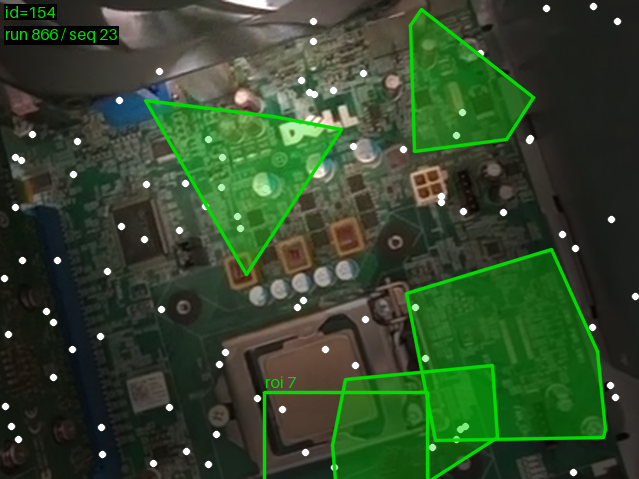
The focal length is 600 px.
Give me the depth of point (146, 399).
around 20.8 cm
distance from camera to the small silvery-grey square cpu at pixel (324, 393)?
around 19.4 cm
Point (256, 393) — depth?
around 20.0 cm
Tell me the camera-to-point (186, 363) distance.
around 20.7 cm
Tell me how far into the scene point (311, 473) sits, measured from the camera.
around 20.0 cm
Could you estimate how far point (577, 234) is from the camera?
around 19.5 cm
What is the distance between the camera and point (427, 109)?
around 20.1 cm
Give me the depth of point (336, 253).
around 20.1 cm
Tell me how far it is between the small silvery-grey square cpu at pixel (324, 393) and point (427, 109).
around 10.1 cm
